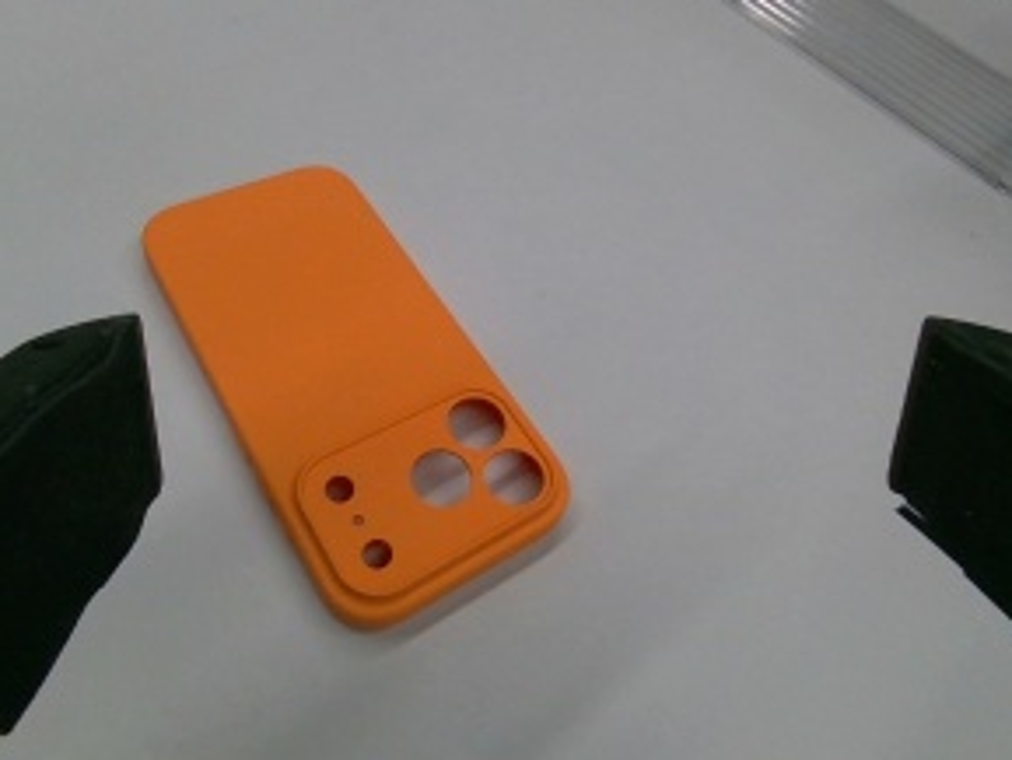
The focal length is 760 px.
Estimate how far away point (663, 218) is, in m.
0.303
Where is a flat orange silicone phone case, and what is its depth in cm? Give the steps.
Location: (348, 387)
Endpoints: (238, 441), (452, 321)
Span in the image = sqrt((452 - 238)^2 + (441 - 321)^2) = 245 px
Physical span: about 7.4 cm
Distance from the camera = focal length * physical span / span in the image = 760 * 7.4 / 245 = 23.0 cm
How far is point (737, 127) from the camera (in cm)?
34.7
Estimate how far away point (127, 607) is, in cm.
18.8
